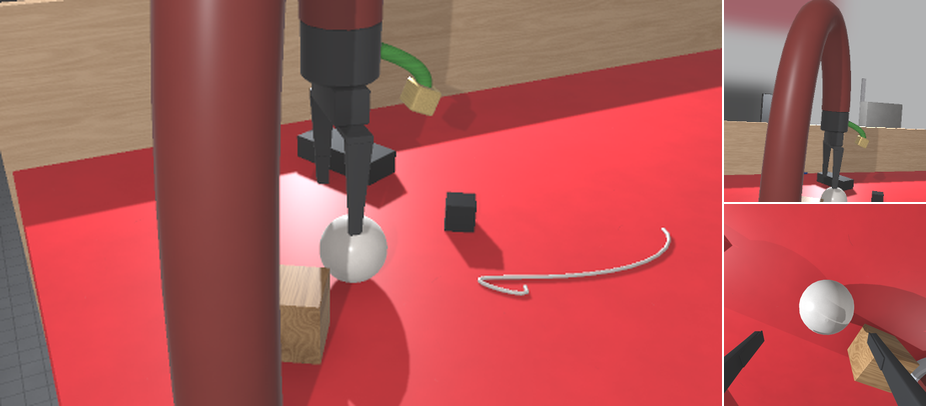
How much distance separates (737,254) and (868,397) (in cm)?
36.2

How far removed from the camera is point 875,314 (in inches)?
7.39

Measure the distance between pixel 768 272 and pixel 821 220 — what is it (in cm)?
9.6

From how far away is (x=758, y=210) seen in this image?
0.139 meters

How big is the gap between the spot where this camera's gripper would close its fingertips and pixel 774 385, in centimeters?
22.3

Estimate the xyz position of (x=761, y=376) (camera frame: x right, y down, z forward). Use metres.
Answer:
(-0.129, 0.145, 0.242)

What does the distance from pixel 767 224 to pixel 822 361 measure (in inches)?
9.09

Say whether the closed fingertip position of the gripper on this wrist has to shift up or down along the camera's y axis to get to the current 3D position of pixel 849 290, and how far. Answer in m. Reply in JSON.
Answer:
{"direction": "up", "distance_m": 0.052}

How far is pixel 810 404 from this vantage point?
275 millimetres

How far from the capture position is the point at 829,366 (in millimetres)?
230

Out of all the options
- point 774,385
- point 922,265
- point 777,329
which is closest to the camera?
point 922,265

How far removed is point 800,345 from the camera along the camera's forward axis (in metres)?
0.212

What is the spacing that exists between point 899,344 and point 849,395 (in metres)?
0.172

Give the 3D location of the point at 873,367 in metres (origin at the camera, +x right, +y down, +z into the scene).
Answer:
(0.061, 0.079, 0.150)

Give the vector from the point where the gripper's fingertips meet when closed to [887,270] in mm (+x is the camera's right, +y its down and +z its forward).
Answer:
(94, -78, 50)

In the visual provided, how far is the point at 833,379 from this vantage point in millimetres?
243

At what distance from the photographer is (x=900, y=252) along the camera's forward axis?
6.06 inches

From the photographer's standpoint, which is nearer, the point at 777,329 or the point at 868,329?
the point at 868,329

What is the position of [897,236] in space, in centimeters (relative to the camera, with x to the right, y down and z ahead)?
(9.1, -8.5, 14.7)

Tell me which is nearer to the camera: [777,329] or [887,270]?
[887,270]

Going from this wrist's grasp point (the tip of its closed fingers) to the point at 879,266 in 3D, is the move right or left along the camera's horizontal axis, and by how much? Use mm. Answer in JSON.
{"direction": "right", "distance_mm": 83}

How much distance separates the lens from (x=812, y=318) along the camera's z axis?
0.119 metres

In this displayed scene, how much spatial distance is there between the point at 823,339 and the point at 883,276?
0.137 metres

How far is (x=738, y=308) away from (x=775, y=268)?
0.089 meters

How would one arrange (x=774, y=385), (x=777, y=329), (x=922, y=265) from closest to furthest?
(x=922, y=265) < (x=777, y=329) < (x=774, y=385)

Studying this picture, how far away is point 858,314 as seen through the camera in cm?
18.8
